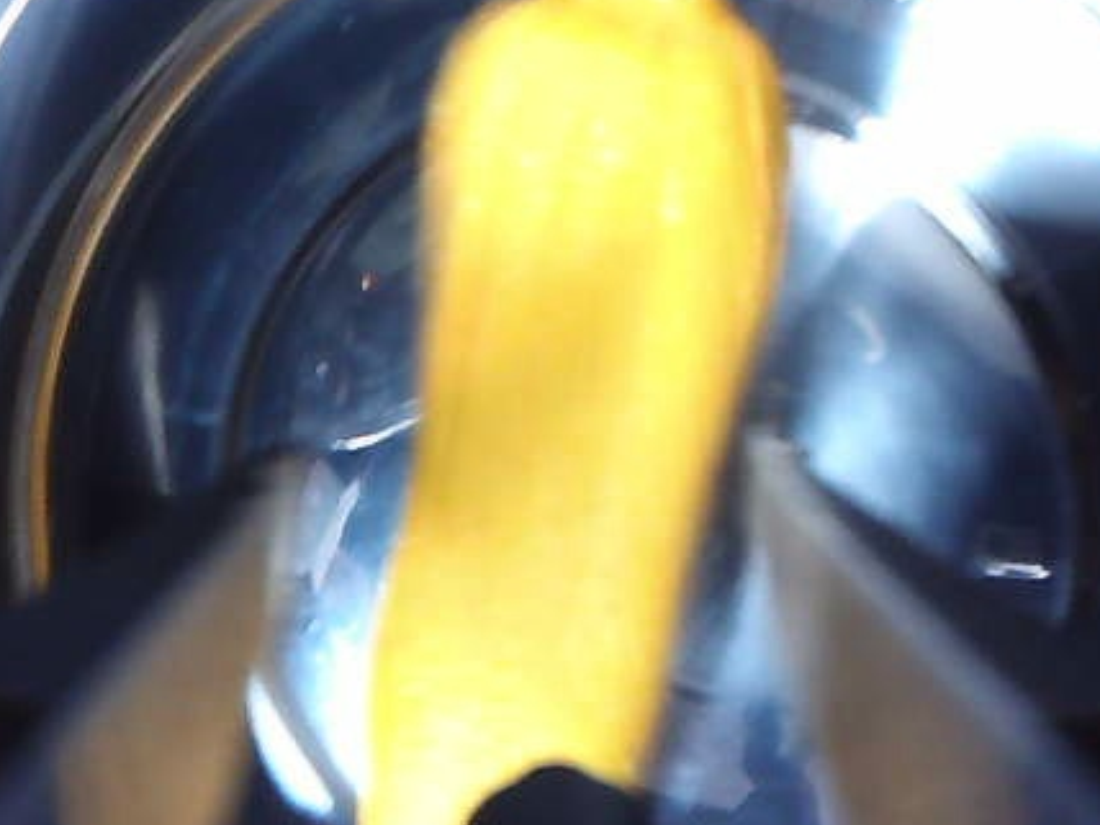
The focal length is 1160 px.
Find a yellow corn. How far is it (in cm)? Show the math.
Position in the image: (587, 379)
Edge pixels: (421, 404), (730, 436)
Size in pixels = √((730 - 421)² + (436 - 404)²) = 311 px
Physical size ≈ 3.4 cm
Distance from the camera = focal length · physical size / size in pixels = 1160 · 3.4 / 311 = 12.7 cm
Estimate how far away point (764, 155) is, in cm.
13.1
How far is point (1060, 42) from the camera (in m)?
0.145
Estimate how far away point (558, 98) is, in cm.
12.8
